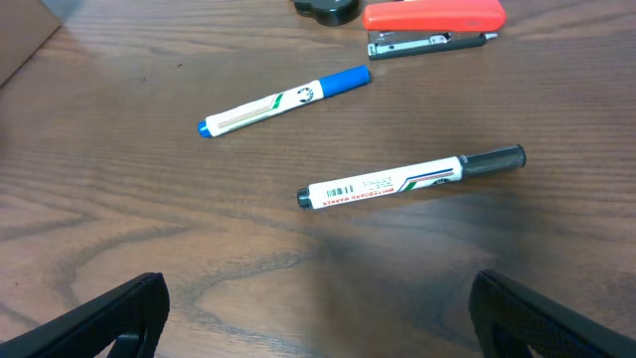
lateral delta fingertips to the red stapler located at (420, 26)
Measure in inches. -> right: 3.1 inches
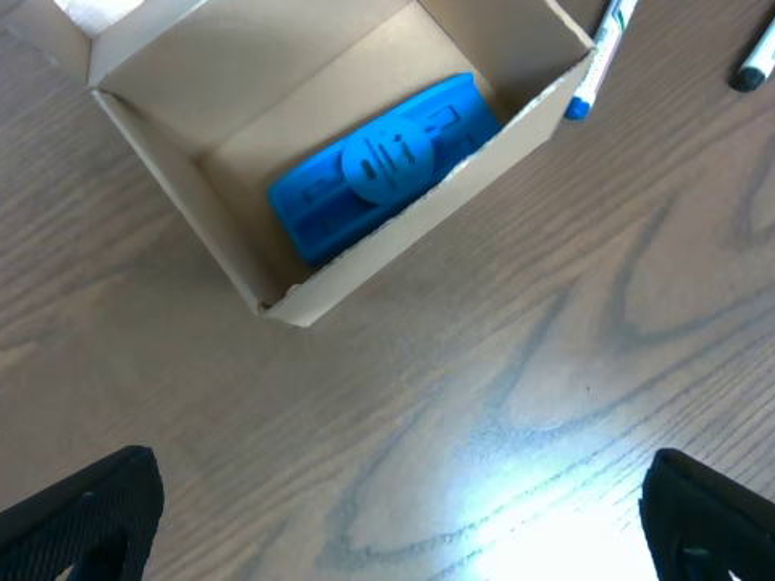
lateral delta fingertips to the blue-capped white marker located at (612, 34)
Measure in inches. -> right: 5.2 inches
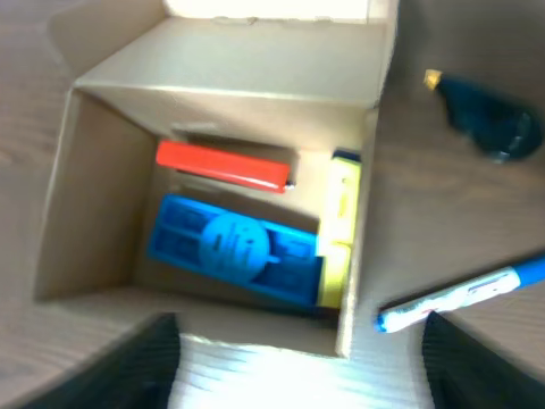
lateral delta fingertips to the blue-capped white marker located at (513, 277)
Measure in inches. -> right: 5.9 inches
